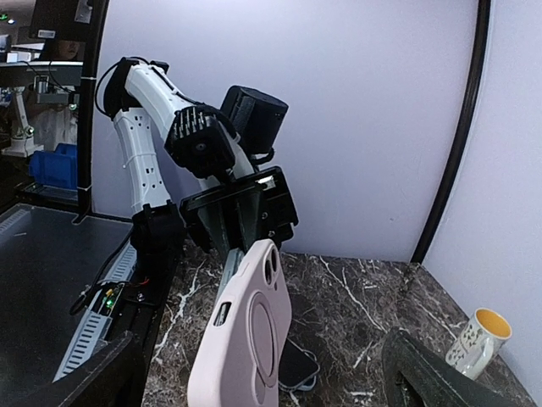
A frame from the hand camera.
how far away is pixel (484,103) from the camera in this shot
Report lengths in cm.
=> 63.0 centimetres
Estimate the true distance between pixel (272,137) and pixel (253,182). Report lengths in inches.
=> 3.3 inches
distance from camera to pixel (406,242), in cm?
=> 84.5 centimetres
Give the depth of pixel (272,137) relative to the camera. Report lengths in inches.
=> 12.1 inches
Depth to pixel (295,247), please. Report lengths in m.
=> 0.811 metres
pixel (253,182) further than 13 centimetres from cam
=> yes
